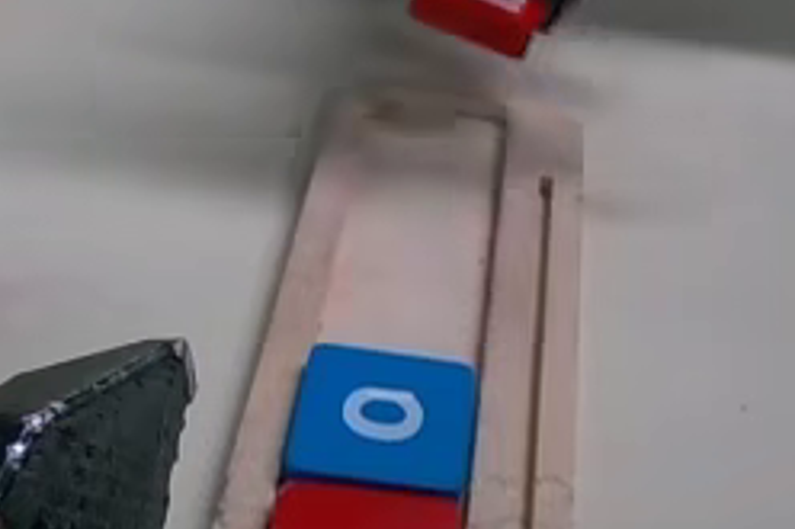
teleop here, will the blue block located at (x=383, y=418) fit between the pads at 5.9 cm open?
Yes.

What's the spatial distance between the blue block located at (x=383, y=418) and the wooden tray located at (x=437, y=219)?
Around 7.0 cm, point to point.

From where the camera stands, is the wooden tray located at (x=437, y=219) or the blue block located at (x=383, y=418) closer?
Closer: the blue block

